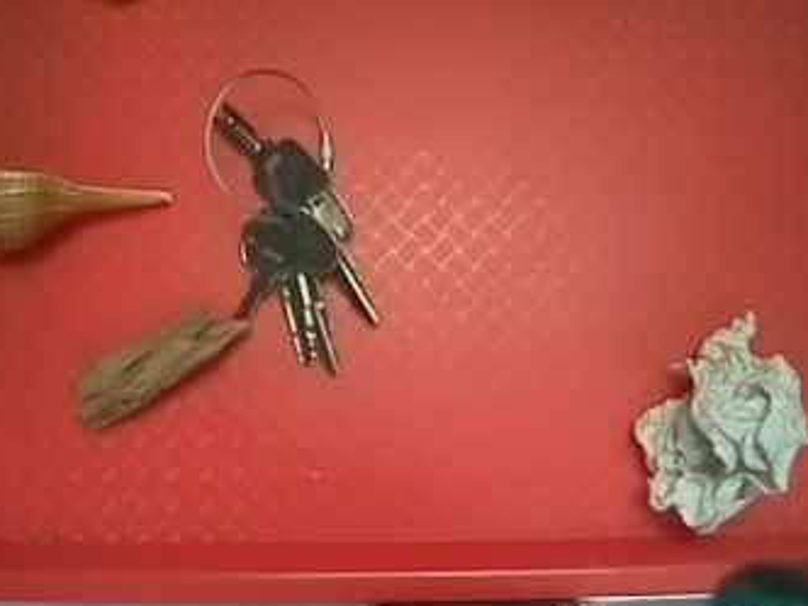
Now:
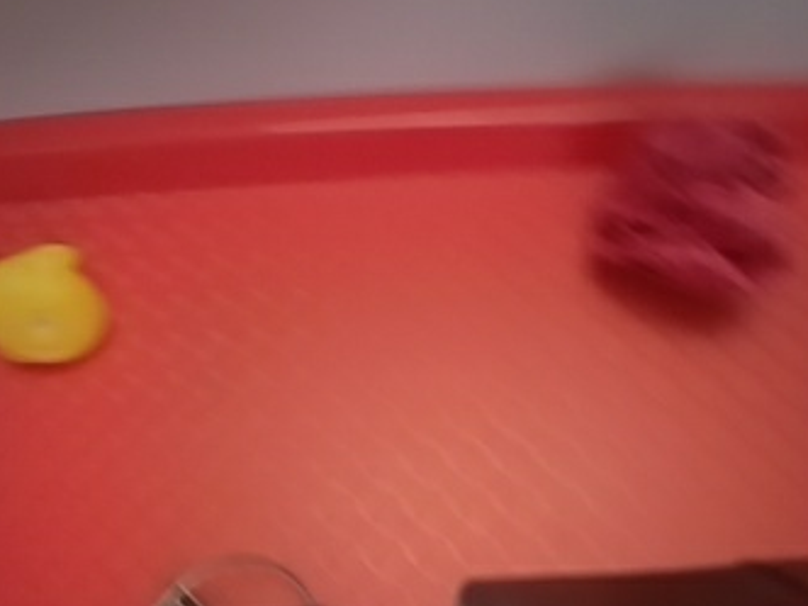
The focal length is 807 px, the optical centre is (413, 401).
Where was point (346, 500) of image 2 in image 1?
[348, 62]
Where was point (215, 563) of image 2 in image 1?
[252, 103]
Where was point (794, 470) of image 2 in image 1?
[673, 57]
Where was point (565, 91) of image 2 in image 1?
out of view
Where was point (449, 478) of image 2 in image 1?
[422, 50]
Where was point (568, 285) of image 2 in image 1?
out of view
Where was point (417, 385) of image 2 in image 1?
out of view
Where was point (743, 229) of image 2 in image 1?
out of view
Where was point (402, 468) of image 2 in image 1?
[389, 42]
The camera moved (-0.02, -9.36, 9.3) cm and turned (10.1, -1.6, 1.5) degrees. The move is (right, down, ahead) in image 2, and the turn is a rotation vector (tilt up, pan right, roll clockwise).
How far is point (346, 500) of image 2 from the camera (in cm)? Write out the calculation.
In image 1: (348, 62)
Lens distortion: small
Without the rotation = (348, 62) rotated by (-10.1, 1.6, -1.5) degrees = (367, 221)
Shift in y = 221 − 500 = -279 px
Pixels from centre = 221 − 401 = -180 px
Depth = (focal length × move down − pixels from centre × move ahead) / shift = (807 × (-9.36) − (-180) × 9.3) / (-279) = (-7553.52 − (-1674)) / (-279) = -5879.52 / (-279) = 21.1 cm
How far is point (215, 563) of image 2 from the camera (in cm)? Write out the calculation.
In image 1: (252, 103)
Lens distortion: small
Without the rotation = (252, 103) rotated by (-10.1, 1.6, -1.5) degrees = (277, 261)
Shift in y = 261 − 563 = -302 px
Pixels from centre = 261 − 401 = -140 px
Depth = (focal length × move down − pixels from centre × move ahead) / shift = (807 × (-9.36) − (-140) × 9.3) / (-302) = (-7553.52 − (-1302)) / (-302) = -6251.52 / (-302) = 20.7 cm
